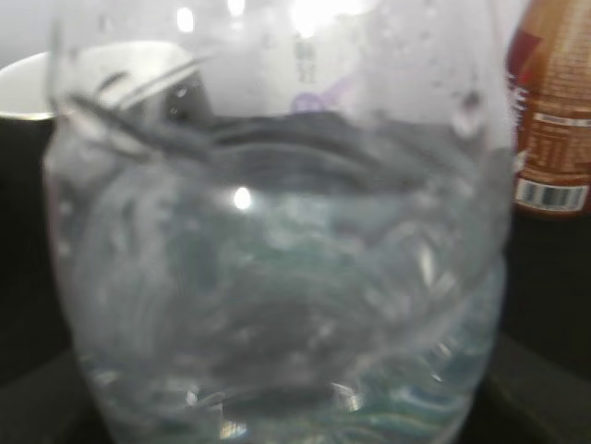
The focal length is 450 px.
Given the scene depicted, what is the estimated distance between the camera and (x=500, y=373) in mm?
70

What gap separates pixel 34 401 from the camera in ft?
0.213

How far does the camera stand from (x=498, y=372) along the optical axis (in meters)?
0.070

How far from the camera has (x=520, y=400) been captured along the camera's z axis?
6.2 centimetres

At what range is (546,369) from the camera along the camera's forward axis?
72 mm

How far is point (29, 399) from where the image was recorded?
6.6 cm

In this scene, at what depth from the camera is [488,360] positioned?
0.075 meters

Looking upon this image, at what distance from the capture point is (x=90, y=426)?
2.39 inches

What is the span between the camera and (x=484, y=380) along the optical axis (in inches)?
2.70
